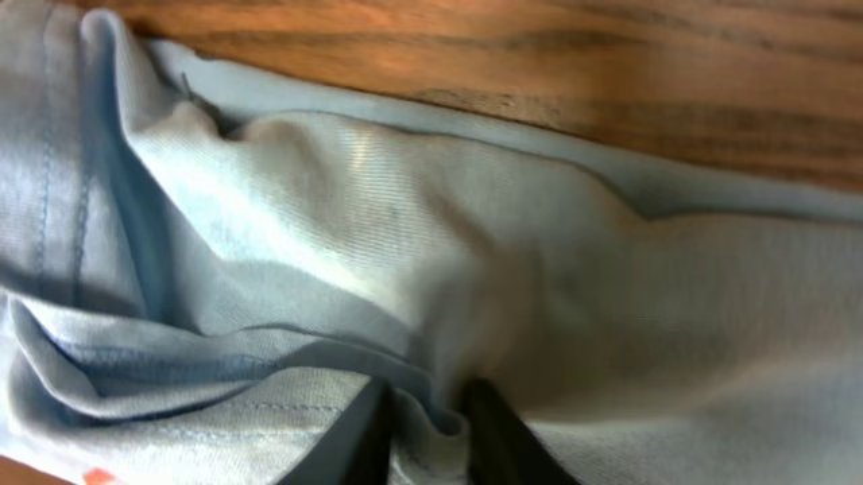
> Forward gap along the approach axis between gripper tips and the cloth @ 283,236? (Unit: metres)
about 0.022 metres
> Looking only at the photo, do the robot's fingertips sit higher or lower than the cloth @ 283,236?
lower
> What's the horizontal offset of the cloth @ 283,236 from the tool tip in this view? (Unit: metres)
left: 0.034 metres
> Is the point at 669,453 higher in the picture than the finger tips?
no
